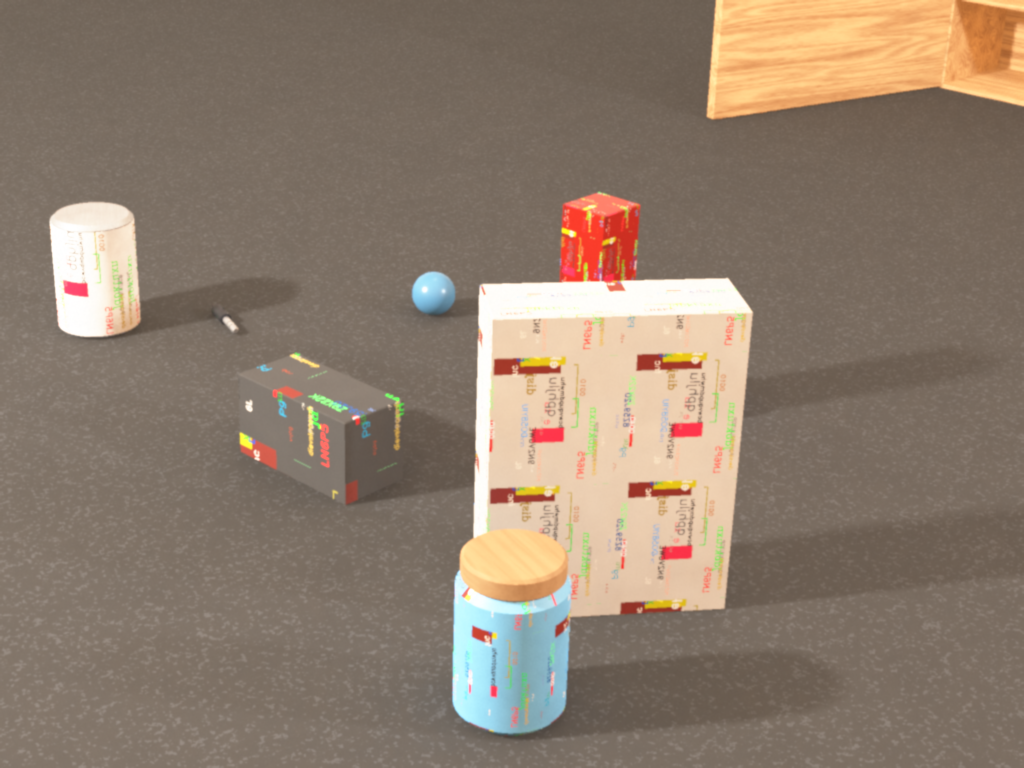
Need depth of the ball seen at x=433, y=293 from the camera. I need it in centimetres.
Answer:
The ball seen at x=433, y=293 has a depth from the camera of 161 cm.
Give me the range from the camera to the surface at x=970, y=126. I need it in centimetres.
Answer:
The distance between the camera and the surface at x=970, y=126 comes out to 232 cm.
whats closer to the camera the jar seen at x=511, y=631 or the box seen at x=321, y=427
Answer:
For the jar seen at x=511, y=631 versus the box seen at x=321, y=427, closer to the camera is the jar.
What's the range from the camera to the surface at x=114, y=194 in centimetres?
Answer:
Seen from the camera, the surface at x=114, y=194 lies at a depth of 194 cm.
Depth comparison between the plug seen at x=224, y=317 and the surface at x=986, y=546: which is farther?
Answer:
Of the two, the plug seen at x=224, y=317 and the surface at x=986, y=546, the farther is the plug seen at x=224, y=317.
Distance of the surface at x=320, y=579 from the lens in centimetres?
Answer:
The depth of the surface at x=320, y=579 is 118 cm.
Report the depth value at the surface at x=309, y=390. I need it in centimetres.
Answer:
Measured from the camera, the surface at x=309, y=390 is 130 cm away.
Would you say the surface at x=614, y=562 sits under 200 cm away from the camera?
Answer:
Yes.
